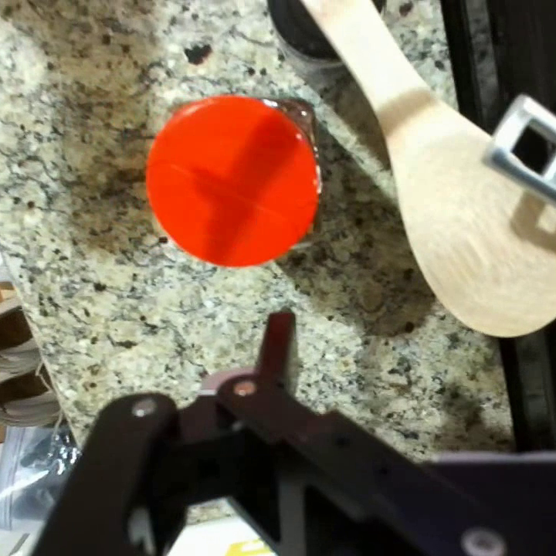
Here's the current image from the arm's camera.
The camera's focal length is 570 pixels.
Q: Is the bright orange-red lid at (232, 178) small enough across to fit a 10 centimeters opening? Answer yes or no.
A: yes
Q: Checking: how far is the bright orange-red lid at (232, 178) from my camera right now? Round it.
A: 18 centimeters
